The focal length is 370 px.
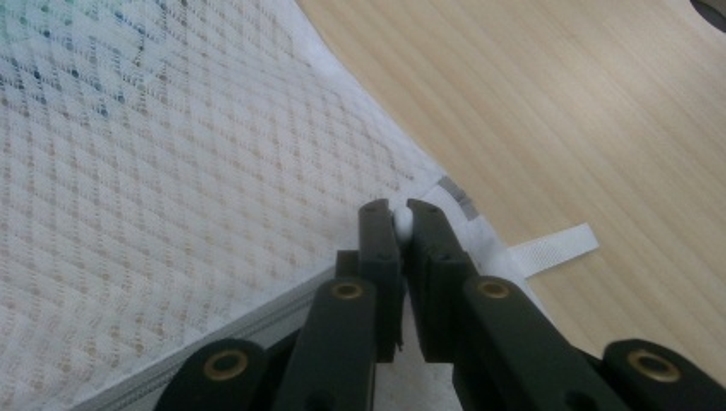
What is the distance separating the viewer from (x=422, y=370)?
3.77 inches

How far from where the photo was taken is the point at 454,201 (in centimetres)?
12.6

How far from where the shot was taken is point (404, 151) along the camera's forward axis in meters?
0.140

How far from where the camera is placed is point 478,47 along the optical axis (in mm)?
159

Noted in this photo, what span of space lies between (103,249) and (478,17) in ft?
0.566

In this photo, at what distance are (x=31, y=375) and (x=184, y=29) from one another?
122 mm

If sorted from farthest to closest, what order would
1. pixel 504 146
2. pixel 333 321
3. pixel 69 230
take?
pixel 504 146, pixel 69 230, pixel 333 321

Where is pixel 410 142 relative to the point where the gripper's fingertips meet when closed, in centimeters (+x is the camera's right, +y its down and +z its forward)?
(0.9, -3.0, 2.9)

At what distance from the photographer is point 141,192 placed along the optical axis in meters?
0.125

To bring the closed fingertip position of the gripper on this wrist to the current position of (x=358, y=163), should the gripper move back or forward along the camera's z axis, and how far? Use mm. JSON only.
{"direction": "forward", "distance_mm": 24}

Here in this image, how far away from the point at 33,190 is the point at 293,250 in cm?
8.6

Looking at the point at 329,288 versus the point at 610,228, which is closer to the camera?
the point at 329,288

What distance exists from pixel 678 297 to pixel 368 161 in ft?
0.399

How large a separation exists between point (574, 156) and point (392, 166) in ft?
0.240

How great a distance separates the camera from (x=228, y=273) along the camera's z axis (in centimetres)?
12.1

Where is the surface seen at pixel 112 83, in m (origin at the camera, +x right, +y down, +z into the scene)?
(-0.089, -0.044, 0.132)

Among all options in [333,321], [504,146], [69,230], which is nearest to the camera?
[333,321]

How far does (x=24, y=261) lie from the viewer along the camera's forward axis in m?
0.114

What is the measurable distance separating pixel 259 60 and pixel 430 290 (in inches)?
4.60

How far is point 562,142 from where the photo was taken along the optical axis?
0.485 feet

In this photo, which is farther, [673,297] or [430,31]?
[430,31]

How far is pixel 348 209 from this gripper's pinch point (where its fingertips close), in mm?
22

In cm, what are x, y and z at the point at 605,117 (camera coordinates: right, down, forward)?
(10.1, -3.7, 15.4)

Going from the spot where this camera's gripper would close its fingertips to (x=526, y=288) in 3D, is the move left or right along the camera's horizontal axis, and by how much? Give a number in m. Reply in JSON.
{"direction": "right", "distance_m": 0.048}

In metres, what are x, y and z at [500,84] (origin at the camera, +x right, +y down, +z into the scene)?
(0.057, -0.050, 0.154)

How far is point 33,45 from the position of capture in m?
0.124

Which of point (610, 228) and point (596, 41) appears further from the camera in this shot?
point (596, 41)
